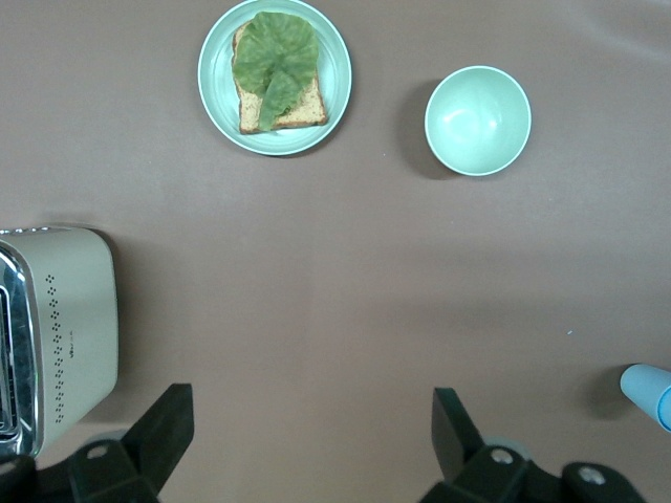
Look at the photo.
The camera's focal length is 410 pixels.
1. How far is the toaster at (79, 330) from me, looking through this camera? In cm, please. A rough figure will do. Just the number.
48
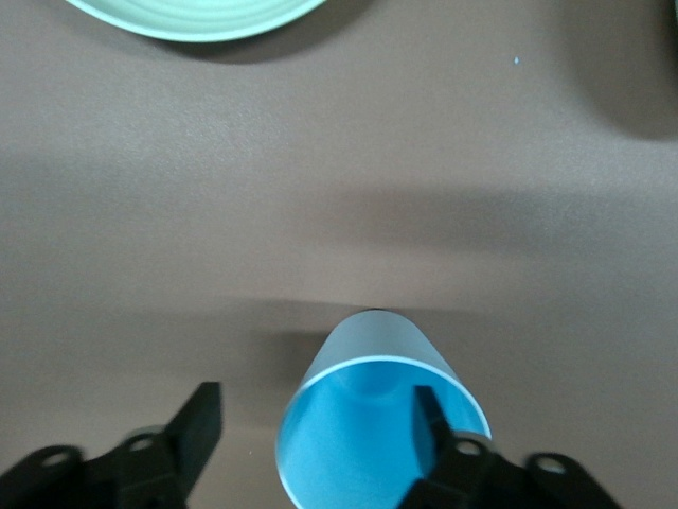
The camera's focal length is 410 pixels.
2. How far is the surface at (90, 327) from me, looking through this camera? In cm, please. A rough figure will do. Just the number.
23
